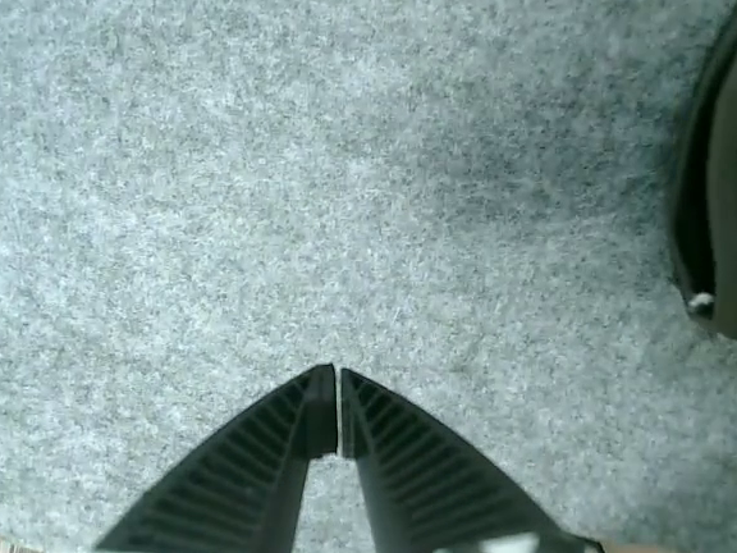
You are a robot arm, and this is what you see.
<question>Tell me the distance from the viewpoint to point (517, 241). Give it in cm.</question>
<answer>19.2 cm.</answer>
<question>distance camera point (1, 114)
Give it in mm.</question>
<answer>191 mm.</answer>
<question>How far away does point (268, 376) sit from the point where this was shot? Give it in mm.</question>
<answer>212 mm.</answer>
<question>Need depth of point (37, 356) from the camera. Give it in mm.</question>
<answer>215 mm.</answer>
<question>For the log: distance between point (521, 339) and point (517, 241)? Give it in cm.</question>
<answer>3.5 cm.</answer>
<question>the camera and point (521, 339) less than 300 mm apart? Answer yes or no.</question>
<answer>Yes.</answer>
